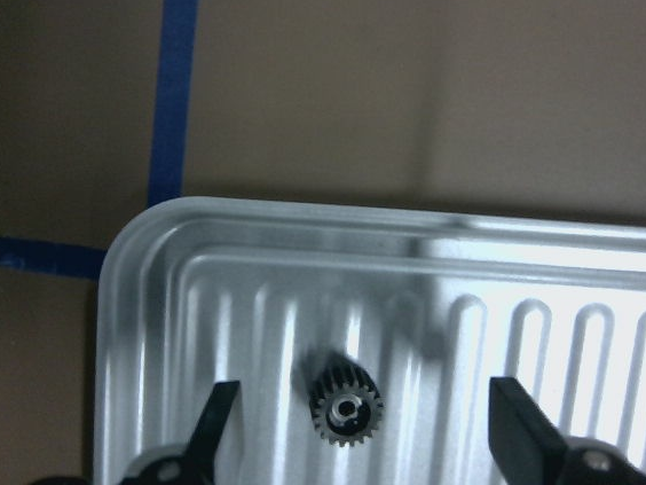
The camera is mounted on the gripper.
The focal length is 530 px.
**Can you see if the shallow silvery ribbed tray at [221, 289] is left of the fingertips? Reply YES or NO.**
YES

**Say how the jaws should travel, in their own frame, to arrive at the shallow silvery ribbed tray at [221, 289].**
1.7 inches to the left; 1.3 inches up; 0.2 inches forward

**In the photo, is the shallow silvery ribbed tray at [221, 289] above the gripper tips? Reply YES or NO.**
YES

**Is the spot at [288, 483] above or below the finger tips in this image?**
below

